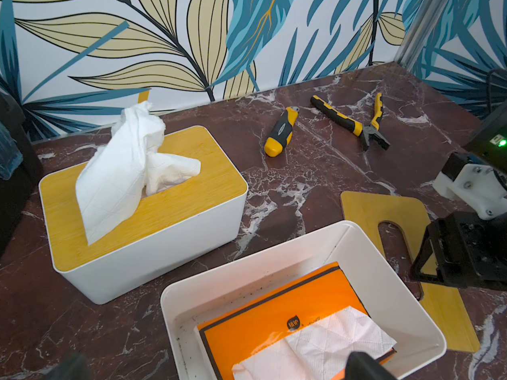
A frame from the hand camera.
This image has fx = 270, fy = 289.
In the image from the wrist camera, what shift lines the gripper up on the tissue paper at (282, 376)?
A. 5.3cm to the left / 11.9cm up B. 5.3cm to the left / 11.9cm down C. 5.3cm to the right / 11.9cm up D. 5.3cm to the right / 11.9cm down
D. 5.3cm to the right / 11.9cm down

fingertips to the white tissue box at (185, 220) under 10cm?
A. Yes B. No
B. No

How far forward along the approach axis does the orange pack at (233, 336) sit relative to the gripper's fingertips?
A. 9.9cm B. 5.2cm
A. 9.9cm

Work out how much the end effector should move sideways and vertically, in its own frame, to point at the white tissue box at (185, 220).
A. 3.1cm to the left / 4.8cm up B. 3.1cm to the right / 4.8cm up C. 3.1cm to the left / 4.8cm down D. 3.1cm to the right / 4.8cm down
C. 3.1cm to the left / 4.8cm down

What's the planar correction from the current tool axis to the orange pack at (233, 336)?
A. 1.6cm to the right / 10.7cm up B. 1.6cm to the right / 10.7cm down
B. 1.6cm to the right / 10.7cm down

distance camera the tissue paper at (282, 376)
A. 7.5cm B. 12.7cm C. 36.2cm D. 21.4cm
D. 21.4cm

